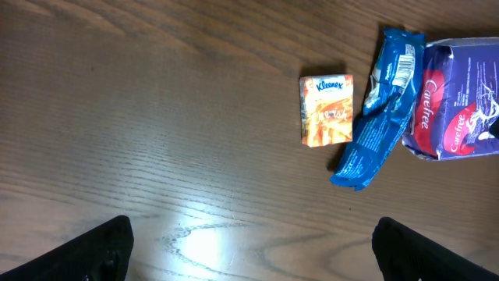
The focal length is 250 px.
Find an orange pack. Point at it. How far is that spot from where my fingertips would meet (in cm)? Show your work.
Where the fingertips would meet: at (249, 230), depth ≈ 9.5 cm
Orange pack: at (326, 90), depth ≈ 25.9 cm
Forward = object depth − fingertip depth = 25.9 − 9.5 = 16.4 cm
Right of the fingertips ≈ 7.7 cm
Down from the fingertips ≈ -8.5 cm
Straight-line distance = √(forward² + right² + down²) = √(16.4² + 7.7² + (-8.5)²) = 20.0 cm
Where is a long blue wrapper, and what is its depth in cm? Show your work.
Location: (398, 72)
Edges: (355, 189), (412, 33)
Size in the image = √((412 − 355)² + (189 − 33)²) = 166 px
Physical size ≈ 18.8 cm
Depth = focal length × physical size ÷ size in the image = 250 × 18.8 ÷ 166 = 28.3 cm
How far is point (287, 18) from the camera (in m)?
0.27
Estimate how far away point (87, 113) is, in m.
0.25
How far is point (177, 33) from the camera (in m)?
0.25
